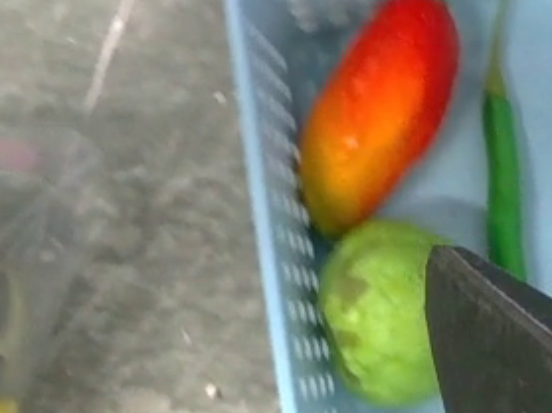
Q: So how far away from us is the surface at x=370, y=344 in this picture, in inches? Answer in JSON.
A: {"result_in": 12.9}
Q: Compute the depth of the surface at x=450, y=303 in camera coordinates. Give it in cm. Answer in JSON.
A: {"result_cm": 13.5}
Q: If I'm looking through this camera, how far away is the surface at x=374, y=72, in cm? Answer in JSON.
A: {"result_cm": 36.3}
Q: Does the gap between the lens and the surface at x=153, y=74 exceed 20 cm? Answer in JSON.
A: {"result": true}
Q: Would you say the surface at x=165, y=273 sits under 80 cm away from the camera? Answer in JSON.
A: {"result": true}
